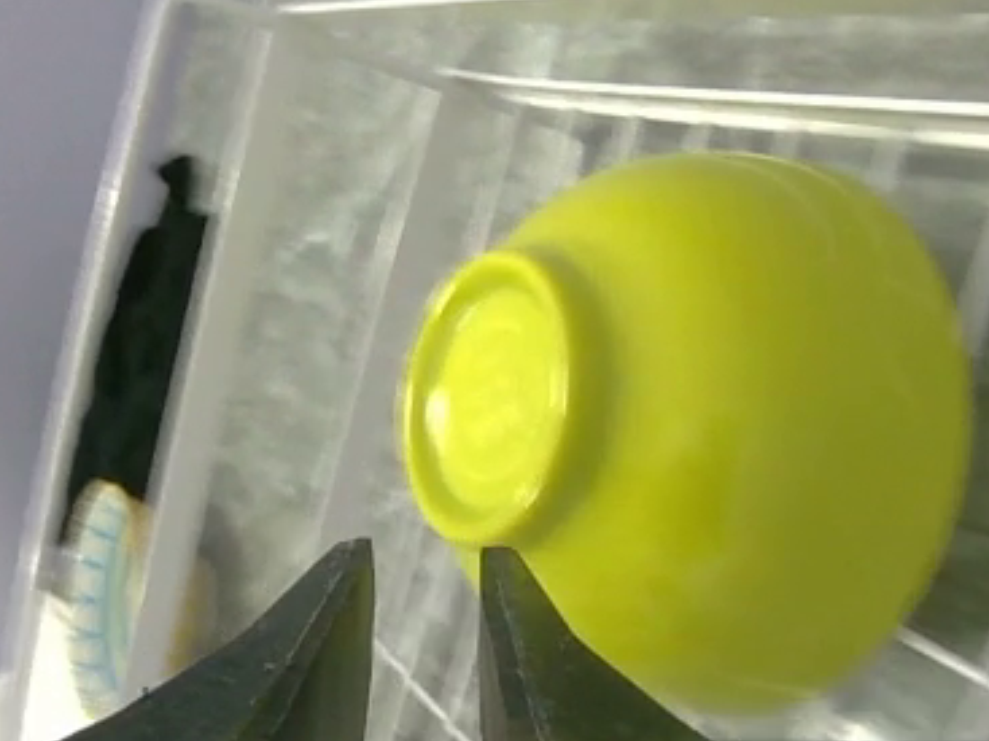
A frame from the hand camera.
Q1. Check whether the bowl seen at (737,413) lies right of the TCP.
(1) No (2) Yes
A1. 2

